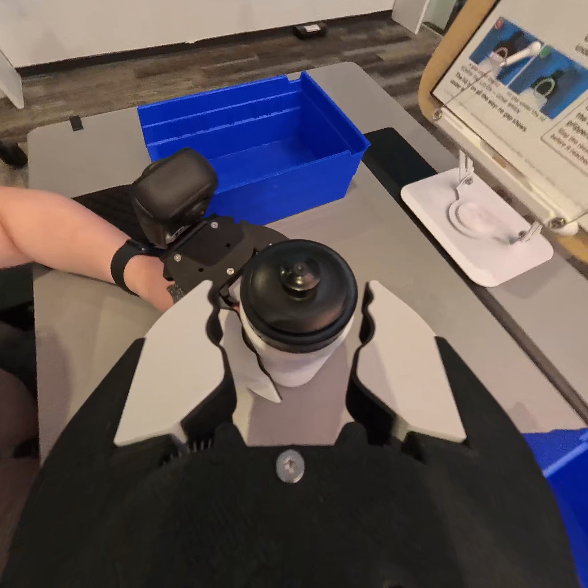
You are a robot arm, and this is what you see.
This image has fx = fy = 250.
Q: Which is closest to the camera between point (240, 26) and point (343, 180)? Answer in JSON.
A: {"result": "point (343, 180)"}
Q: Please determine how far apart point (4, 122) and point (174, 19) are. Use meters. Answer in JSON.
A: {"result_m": 1.45}
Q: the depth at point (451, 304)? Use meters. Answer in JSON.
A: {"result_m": 0.36}
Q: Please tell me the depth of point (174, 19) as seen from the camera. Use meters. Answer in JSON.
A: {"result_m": 1.94}
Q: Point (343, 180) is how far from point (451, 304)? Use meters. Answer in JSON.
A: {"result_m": 0.25}
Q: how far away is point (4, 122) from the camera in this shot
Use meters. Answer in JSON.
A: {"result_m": 1.63}
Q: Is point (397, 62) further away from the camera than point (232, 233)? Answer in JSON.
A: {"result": true}
